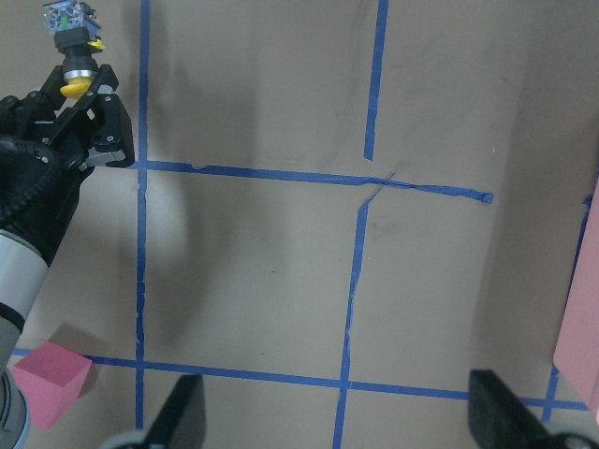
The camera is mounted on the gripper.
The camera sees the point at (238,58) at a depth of 45.1 centimeters.
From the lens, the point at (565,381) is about 48.7 centimeters away.
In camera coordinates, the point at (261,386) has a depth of 50.8 centimeters.
